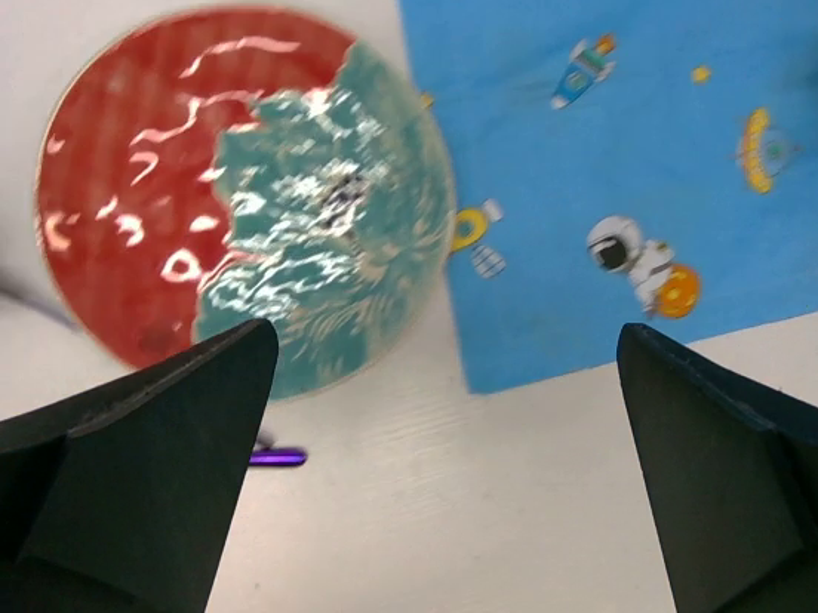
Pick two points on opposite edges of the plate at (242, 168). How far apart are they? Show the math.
Real size ≈ 21.1 cm
Edges: (42, 150), (449, 241)
Size in the image = √((449 − 42)² + (241 − 150)²) = 417 px
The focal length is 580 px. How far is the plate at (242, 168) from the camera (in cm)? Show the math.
Depth = focal length × real size / size in the image = 580 × 21.1 / 417 = 29.3 cm
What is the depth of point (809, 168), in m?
0.391
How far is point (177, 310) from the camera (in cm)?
31.0
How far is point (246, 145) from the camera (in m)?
0.319
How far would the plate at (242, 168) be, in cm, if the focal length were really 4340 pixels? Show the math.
Depth = focal length × real size / size in the image = 4340 × 21.1 / 417 = 219.6 cm
